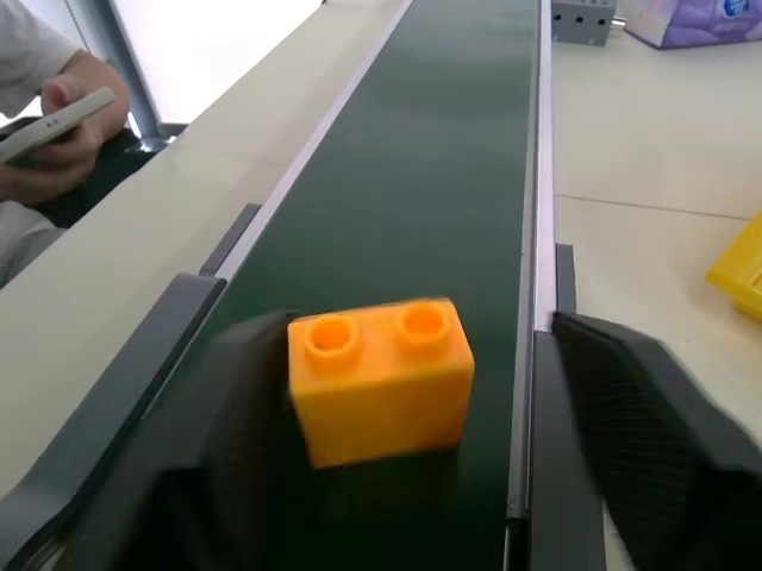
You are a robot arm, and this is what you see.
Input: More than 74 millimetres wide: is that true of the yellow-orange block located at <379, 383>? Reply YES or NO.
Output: NO
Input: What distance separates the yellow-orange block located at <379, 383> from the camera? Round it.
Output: The camera is 8 centimetres from the yellow-orange block located at <379, 383>.
